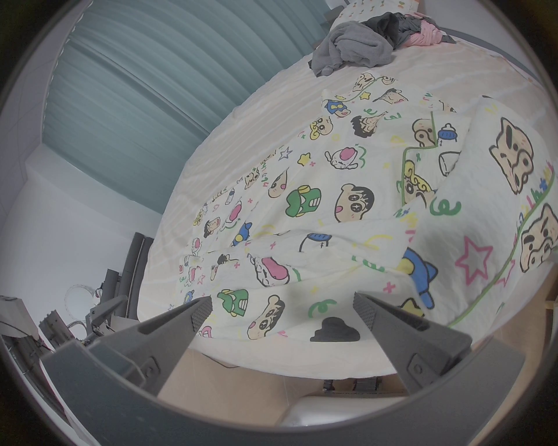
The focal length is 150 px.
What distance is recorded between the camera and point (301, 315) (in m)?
0.11

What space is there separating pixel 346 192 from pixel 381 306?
0.395ft

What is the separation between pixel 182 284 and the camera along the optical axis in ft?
0.87

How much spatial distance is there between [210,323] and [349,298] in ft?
0.62

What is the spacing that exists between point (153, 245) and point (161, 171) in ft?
4.21

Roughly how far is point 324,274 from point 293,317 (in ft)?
0.15

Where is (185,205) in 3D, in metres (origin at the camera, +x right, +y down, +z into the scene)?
(-0.384, -0.074, 0.557)

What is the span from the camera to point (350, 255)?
0.350 feet

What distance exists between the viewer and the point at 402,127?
12.3cm

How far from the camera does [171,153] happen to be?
1385 millimetres

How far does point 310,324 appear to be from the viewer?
0.11 metres

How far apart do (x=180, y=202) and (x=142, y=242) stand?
187.6cm

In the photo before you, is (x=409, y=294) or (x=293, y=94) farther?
(x=293, y=94)

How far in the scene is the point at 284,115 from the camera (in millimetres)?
344

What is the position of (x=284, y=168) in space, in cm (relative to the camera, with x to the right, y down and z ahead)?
(1.0, -9.0, 23.7)

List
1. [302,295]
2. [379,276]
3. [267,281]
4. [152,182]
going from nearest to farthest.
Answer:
[379,276]
[302,295]
[267,281]
[152,182]

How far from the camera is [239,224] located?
244mm

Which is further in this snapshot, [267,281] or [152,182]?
[152,182]

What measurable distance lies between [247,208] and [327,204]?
0.461ft

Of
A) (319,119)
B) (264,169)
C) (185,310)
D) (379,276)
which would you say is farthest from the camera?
(264,169)

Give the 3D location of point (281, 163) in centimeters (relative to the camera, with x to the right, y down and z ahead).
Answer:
(0.4, -10.3, 24.8)

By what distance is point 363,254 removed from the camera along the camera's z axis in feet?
0.33

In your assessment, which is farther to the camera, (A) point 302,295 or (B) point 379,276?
(A) point 302,295
